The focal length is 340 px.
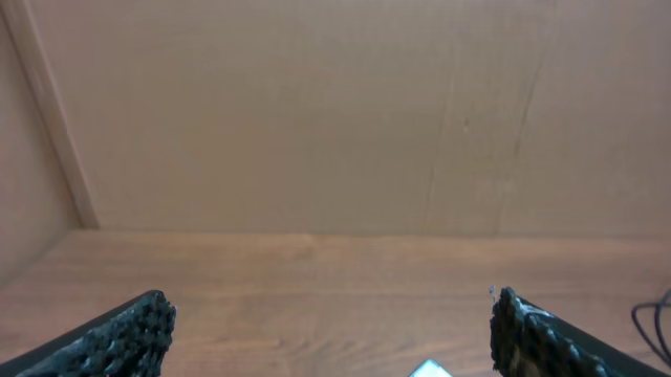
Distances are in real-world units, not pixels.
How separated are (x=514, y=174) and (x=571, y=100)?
15.4 cm

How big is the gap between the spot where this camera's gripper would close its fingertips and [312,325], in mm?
435

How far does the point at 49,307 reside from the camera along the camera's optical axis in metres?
0.525

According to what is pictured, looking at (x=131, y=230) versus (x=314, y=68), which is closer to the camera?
(x=314, y=68)

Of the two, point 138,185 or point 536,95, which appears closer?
point 536,95

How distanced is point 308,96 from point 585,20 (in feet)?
1.462

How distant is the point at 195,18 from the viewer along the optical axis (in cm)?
52.8

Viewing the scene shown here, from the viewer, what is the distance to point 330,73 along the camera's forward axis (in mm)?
560

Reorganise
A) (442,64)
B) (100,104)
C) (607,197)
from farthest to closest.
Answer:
(607,197) → (100,104) → (442,64)

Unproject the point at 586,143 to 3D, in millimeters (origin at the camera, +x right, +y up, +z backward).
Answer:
(449, 81, -606)

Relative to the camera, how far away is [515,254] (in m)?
0.637

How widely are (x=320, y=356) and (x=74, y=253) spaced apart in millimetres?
523

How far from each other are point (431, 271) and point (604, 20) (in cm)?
47.9

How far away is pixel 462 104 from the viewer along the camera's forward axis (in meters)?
0.578

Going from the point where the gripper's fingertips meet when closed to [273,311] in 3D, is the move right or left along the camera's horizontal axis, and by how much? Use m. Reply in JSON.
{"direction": "left", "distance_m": 0.096}

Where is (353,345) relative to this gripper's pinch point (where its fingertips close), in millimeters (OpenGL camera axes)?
(25, -181, -372)

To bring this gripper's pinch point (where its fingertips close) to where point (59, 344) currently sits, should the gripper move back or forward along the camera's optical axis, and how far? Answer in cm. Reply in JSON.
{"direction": "back", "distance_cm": 3.2}

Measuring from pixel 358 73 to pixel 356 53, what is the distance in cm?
3.1

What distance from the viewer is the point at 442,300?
1.769 ft

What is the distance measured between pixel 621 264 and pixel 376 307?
46.6 centimetres

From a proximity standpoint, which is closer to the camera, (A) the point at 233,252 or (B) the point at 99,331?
(B) the point at 99,331

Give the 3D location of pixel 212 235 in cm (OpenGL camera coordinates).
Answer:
(-25.5, -9.4, -69.7)

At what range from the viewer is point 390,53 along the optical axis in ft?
1.786

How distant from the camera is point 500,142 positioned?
1.994 ft

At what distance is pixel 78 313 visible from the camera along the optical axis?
1.688 ft

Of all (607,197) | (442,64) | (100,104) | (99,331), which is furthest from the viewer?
(607,197)

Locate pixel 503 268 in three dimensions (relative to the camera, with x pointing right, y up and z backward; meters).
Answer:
(0.298, -0.142, -0.605)
